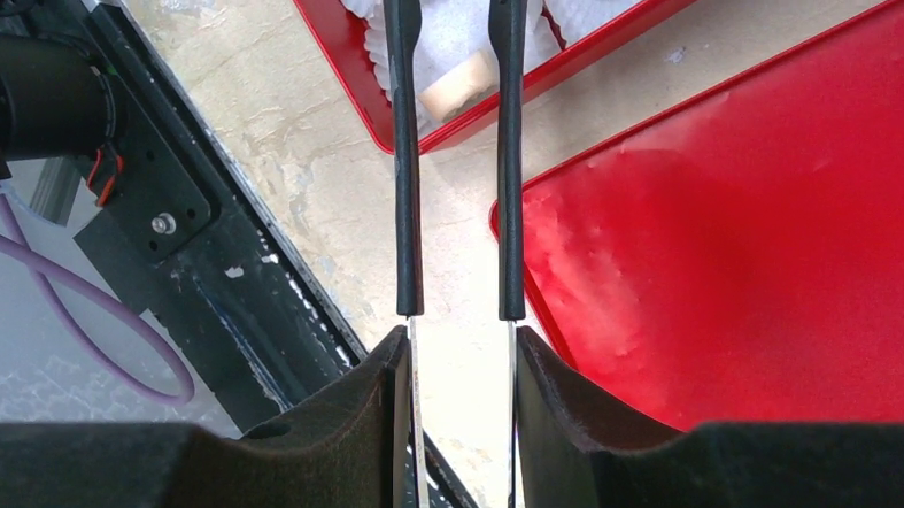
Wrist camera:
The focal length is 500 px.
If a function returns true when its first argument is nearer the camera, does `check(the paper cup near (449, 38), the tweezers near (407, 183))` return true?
no
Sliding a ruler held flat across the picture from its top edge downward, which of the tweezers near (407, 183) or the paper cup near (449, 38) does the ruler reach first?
the paper cup
